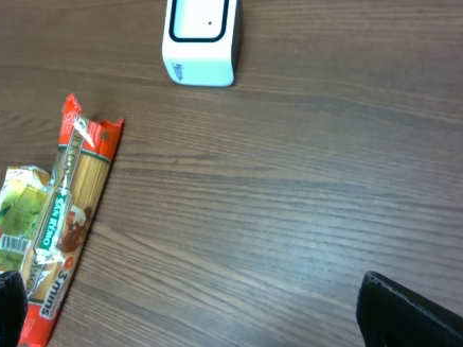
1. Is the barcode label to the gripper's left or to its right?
Left
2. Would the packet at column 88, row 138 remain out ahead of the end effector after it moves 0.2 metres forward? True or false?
True
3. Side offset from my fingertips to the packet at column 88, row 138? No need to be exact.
0.13 metres left
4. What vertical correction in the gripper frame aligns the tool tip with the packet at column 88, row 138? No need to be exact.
0.08 metres down
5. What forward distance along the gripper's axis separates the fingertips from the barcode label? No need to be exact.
0.27 metres
